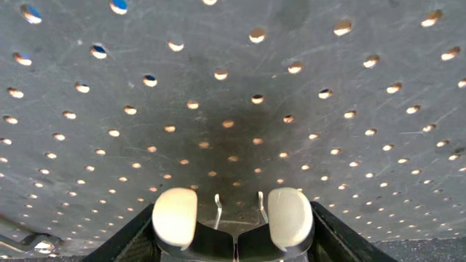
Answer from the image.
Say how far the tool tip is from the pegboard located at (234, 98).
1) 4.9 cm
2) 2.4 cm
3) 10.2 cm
1

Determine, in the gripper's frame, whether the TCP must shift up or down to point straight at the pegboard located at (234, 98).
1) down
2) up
2

